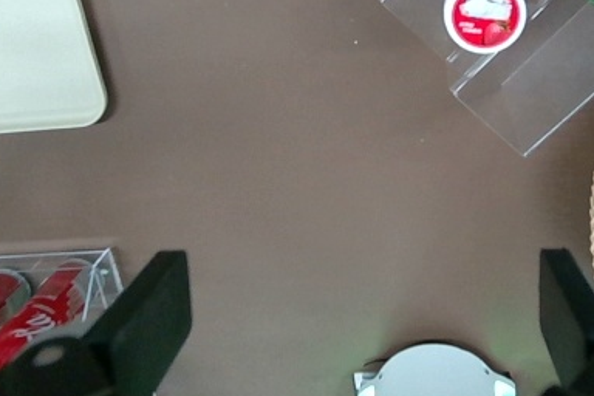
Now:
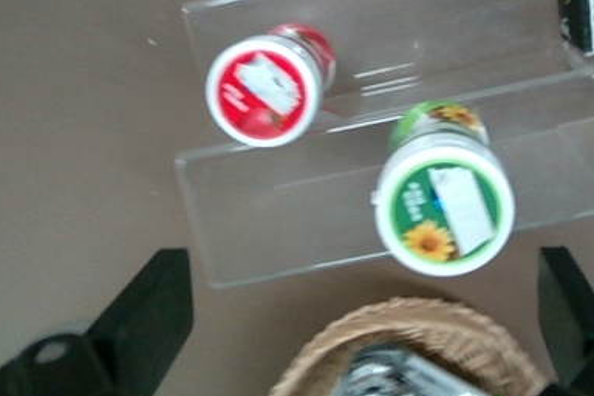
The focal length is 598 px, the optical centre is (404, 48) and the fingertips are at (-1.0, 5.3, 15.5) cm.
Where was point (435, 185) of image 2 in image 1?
out of view
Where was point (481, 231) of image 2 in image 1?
out of view
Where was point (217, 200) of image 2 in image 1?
[492, 101]
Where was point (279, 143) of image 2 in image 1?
[514, 38]
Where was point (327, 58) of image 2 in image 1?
out of view
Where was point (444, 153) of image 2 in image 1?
out of view
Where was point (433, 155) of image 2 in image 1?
out of view
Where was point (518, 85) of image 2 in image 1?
out of view
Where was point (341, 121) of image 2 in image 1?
[536, 5]
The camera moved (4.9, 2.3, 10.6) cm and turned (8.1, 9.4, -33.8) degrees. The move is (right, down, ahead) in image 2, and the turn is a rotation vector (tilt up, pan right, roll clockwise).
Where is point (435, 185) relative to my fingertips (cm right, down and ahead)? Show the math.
Same point in image 1: out of view, so can't triangulate
Estimated depth: about 23.1 cm
Right of the camera = (x - centre x) * depth / focal length = (435 - 404) * 23.1 / 598 = 1.2 cm
Down from the camera = (y - centre y) * depth / focal length = (185 - 48) * 23.1 / 598 = 5.3 cm
Offset = (right, down, depth) - fingertips = (1.2, 5.3, 23.1) - (-1.0, 5.3, 15.5) = (2.2, 0.0, 7.6) cm
Between the fingers? no
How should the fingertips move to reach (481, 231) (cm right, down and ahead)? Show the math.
Same point in image 1: out of view, so can't triangulate
Estimated depth: about 23.4 cm
Right of the camera = (x - centre x) * depth / focal length = (481 - 404) * 23.4 / 598 = 3.0 cm
Down from the camera = (y - centre y) * depth / focal length = (231 - 48) * 23.4 / 598 = 7.2 cm
Offset = (right, down, depth) - fingertips = (3.0, 7.2, 23.4) - (-1.0, 5.3, 15.5) = (4.0, 1.9, 7.9) cm
Between the fingers? no
